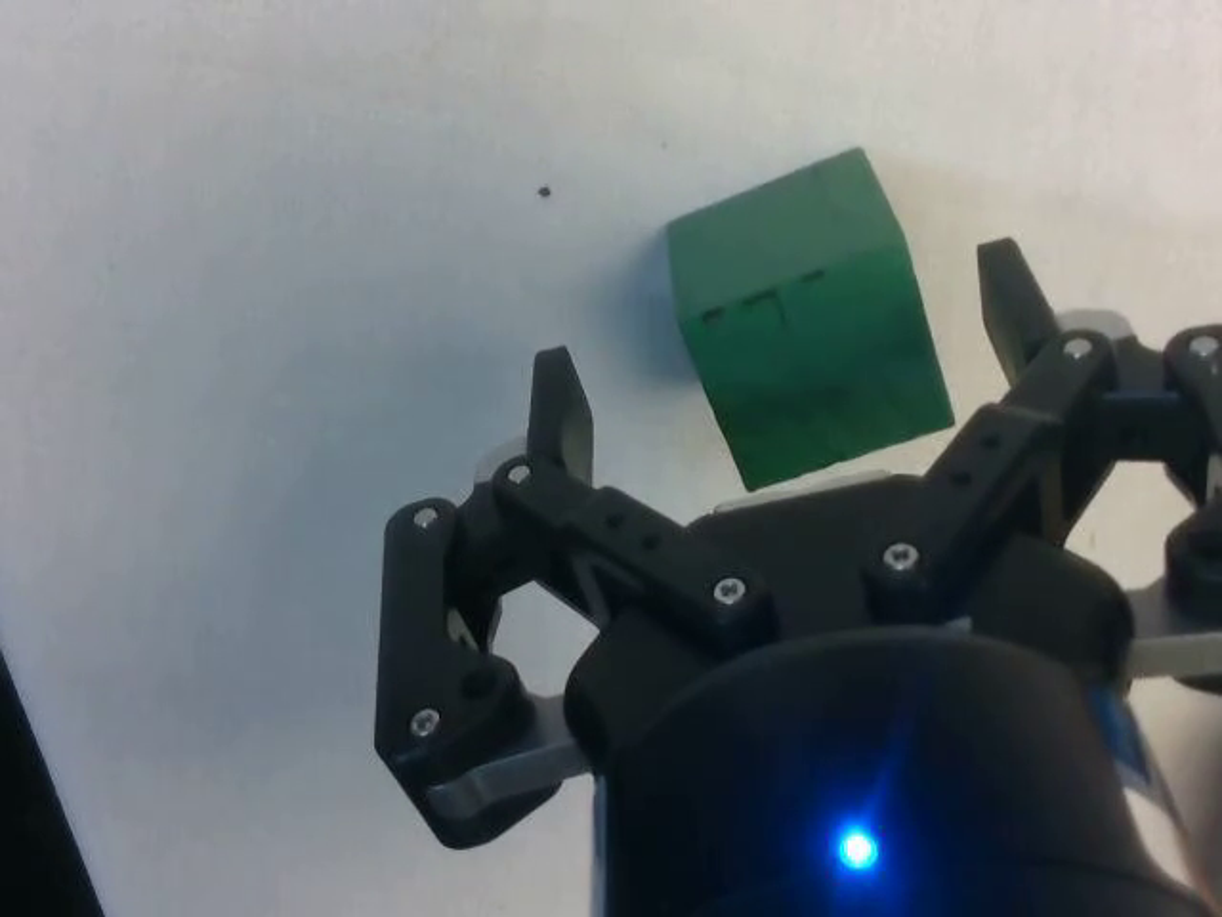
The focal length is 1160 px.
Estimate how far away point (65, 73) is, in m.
0.261
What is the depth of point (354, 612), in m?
0.354
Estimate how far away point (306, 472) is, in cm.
32.4
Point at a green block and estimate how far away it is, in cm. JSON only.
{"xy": [812, 342], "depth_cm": 23.2}
